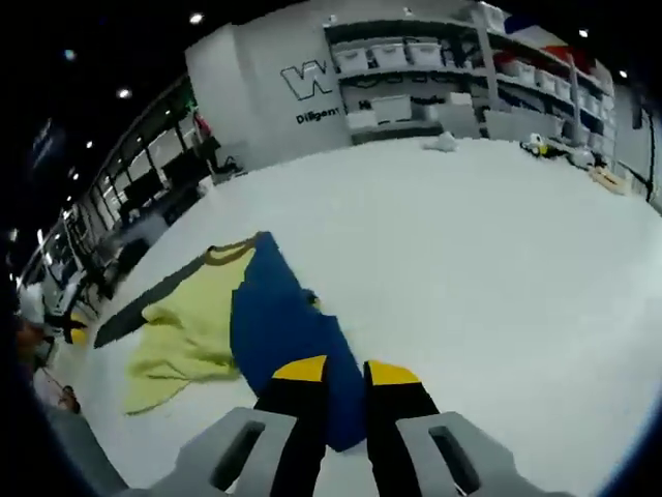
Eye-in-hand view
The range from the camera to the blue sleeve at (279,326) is 8 inches.
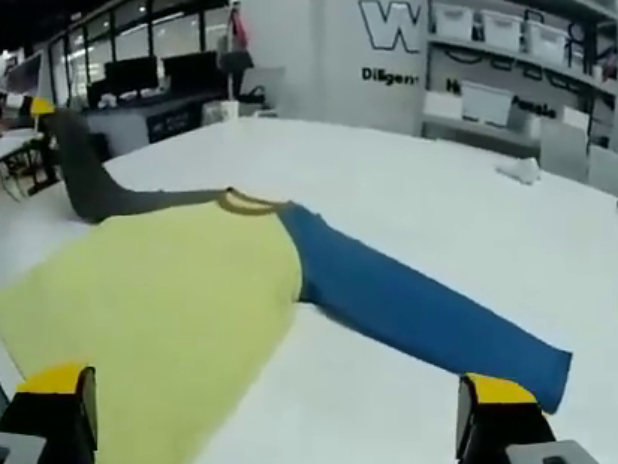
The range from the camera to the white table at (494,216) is 21 inches.
